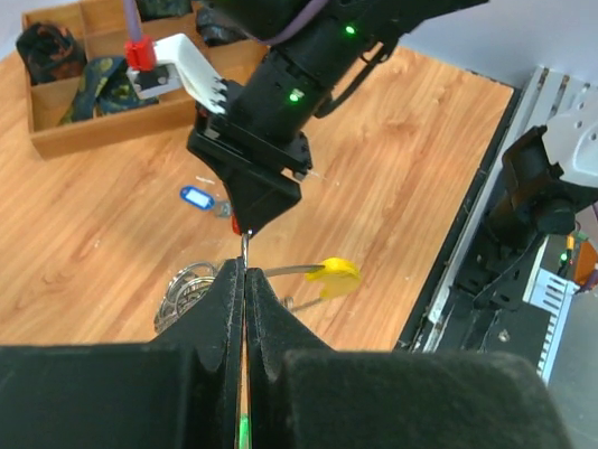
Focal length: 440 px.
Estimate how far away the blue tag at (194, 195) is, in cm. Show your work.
Real size: about 4.8 cm
Opposite edges: (181, 189), (213, 205)
Apparent size = sqrt((213 - 181)^2 + (205 - 189)^2) = 36 px
Depth = focal length * real size / apparent size = 440 * 4.8 / 36 = 58.7 cm
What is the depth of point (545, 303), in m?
0.483
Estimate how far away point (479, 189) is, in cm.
56.0
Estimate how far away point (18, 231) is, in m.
0.538
